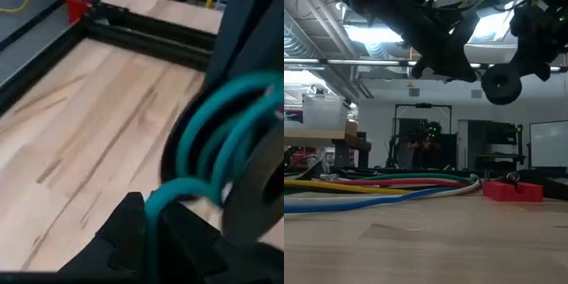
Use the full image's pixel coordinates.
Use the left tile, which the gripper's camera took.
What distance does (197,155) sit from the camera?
12.8 centimetres

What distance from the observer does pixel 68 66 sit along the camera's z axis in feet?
1.57

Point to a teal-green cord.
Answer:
[218,124]

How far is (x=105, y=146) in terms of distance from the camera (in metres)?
0.38

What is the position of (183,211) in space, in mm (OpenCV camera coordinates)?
(10, 18, 87)

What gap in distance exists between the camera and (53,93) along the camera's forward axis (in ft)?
1.44

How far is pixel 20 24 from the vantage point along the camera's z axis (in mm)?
2100

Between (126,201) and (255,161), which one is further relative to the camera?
(255,161)

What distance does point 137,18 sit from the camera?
54.4cm

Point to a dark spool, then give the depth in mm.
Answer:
[281,176], 132 mm

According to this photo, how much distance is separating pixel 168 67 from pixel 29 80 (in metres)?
0.20

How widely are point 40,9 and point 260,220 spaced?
2.41 m

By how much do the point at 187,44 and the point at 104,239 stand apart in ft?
1.57

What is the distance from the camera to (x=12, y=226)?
30.7 cm

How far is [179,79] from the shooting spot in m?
0.47

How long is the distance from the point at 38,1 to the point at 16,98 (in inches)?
86.03

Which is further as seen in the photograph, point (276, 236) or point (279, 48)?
point (276, 236)

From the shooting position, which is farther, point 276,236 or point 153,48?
point 153,48

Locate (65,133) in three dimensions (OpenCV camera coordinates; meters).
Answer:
(-0.091, -0.010, 0.392)
